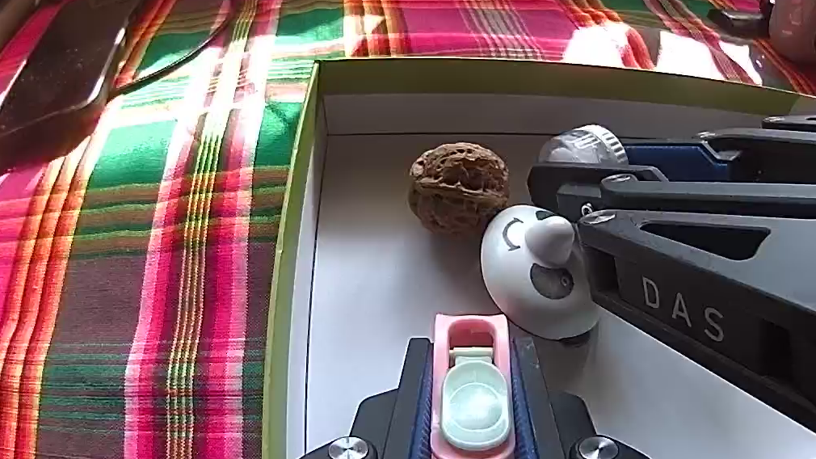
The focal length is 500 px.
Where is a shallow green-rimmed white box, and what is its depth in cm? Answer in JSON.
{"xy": [300, 195], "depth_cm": 13.4}
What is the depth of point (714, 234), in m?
0.078
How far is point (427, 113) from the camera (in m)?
0.176
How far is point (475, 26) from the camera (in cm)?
24.3
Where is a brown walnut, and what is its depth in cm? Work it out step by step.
Location: (459, 186)
Edges: (409, 189), (508, 189)
Size in pixels = 508 − 409 = 99 px
Physical size ≈ 3.0 cm
Depth = focal length × physical size / size in pixels = 500 × 3.0 / 99 = 15.2 cm
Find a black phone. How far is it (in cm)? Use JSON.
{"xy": [57, 74], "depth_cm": 18.0}
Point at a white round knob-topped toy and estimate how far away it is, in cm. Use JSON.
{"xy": [538, 272], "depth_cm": 12.8}
